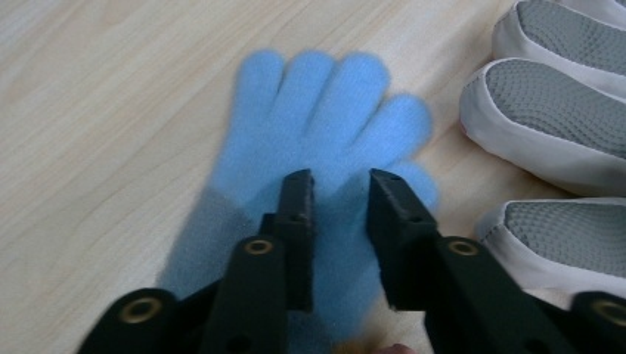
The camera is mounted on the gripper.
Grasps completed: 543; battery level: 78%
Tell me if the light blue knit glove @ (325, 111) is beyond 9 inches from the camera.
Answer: no
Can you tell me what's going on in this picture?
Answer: A light blue glove lies flat on a pale wood-look surface, with the dark jaws of a gripper open over it. Several pale shoes with grey textured insoles sit along the right side.
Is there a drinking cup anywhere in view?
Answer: No, there is no drinking cup in view.
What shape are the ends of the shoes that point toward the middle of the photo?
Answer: Rounded, like a U
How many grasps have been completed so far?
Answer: 543 grasps
